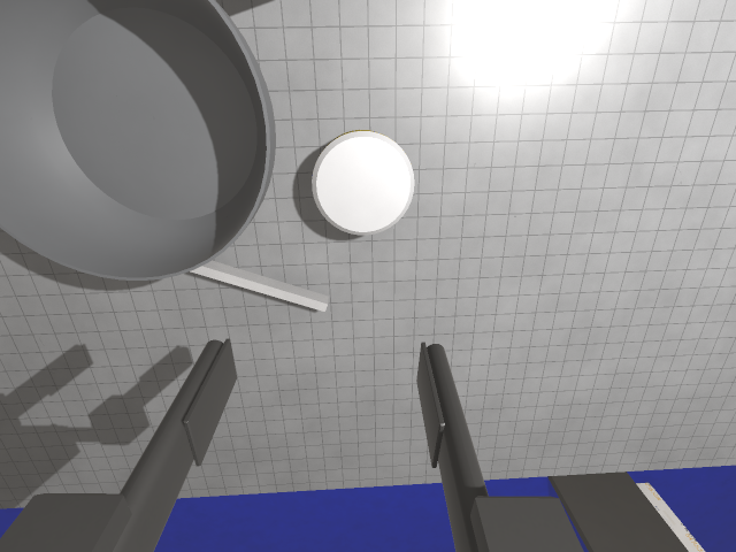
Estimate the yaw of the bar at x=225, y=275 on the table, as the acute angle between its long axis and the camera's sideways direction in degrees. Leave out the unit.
20
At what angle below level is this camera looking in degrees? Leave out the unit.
66
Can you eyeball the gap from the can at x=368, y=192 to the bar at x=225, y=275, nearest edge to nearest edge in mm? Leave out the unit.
79
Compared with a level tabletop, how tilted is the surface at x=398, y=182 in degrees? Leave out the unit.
0
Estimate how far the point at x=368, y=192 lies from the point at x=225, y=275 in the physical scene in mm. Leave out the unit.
155
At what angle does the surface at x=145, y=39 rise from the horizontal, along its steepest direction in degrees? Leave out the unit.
0
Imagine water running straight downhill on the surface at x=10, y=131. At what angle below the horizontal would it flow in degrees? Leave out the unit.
69
